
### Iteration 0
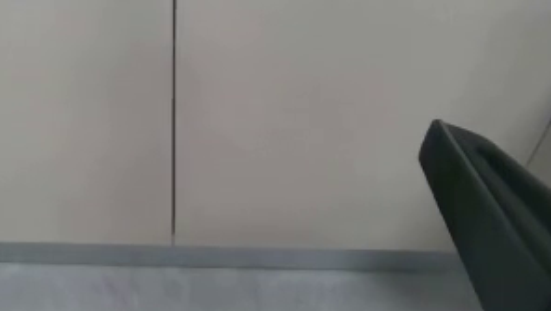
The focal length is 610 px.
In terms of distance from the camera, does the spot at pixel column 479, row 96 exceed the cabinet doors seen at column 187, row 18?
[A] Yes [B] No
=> [A] Yes

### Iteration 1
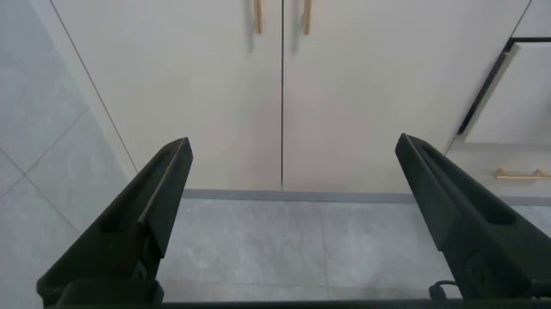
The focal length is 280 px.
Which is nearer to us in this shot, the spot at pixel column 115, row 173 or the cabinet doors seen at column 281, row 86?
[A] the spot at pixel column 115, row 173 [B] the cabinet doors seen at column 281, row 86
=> [B] the cabinet doors seen at column 281, row 86
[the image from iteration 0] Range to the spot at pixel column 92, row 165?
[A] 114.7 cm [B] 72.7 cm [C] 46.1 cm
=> [B] 72.7 cm

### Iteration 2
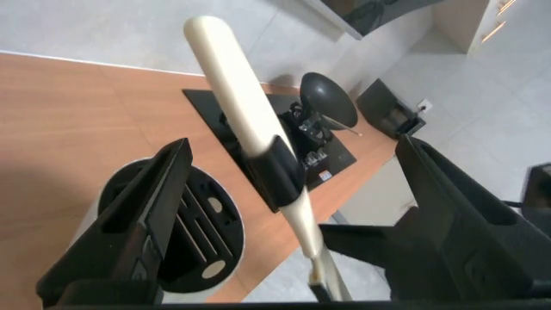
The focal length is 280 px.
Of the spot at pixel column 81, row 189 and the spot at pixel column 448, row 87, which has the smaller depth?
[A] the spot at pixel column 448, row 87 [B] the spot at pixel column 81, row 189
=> [B] the spot at pixel column 81, row 189
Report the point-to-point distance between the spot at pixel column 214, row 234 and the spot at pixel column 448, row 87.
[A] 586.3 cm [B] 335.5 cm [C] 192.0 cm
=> [C] 192.0 cm
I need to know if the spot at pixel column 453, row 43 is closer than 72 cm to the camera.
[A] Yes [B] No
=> [B] No
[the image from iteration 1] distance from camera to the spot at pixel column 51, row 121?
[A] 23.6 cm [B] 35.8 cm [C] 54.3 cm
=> [C] 54.3 cm
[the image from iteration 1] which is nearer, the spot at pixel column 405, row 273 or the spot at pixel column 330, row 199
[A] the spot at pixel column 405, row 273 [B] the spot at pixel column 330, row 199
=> [A] the spot at pixel column 405, row 273
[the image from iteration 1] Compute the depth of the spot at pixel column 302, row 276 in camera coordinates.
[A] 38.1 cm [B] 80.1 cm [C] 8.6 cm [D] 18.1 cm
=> [B] 80.1 cm
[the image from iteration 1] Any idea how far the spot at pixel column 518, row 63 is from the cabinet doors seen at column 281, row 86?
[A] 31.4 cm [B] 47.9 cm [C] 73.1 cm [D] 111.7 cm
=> [B] 47.9 cm
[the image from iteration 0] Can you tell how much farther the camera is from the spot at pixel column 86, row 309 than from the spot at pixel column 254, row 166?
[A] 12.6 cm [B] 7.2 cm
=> [A] 12.6 cm
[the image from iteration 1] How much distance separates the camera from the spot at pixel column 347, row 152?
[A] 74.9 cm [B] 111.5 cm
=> [A] 74.9 cm
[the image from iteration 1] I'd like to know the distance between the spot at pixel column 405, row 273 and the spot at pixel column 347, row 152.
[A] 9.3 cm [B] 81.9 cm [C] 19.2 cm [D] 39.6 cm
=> [D] 39.6 cm
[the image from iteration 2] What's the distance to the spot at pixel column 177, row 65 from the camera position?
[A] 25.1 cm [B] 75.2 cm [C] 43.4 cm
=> [B] 75.2 cm
